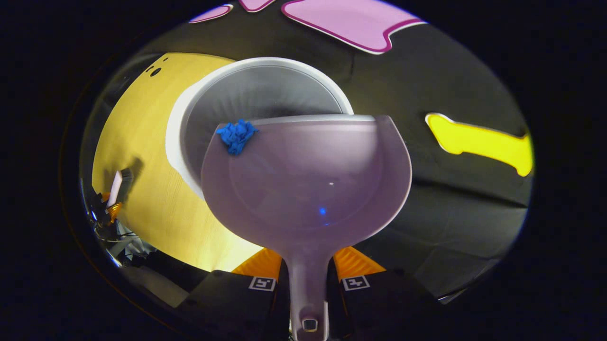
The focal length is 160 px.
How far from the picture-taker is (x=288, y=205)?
0.166m

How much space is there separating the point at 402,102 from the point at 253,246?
0.557 metres

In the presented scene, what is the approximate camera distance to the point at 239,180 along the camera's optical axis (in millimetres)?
168

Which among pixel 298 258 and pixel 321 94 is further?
pixel 321 94

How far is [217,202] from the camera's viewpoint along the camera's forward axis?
12.8cm

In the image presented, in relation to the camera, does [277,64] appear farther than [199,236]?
No

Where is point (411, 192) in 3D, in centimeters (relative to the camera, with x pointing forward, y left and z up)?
(55.4, -48.0, -9.6)

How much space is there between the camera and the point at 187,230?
0.319 metres

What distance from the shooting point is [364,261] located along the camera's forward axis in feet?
0.291

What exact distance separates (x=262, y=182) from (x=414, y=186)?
65.2 cm

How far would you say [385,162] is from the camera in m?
0.163

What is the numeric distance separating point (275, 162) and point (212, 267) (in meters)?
0.491

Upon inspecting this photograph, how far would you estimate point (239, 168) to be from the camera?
17.2 cm

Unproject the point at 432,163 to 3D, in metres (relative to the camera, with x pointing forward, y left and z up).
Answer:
(0.353, -0.405, 0.040)

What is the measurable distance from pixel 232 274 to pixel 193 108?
199 mm

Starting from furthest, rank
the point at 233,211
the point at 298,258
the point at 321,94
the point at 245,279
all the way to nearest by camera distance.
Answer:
the point at 321,94
the point at 233,211
the point at 298,258
the point at 245,279

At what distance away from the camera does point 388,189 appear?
14.6cm
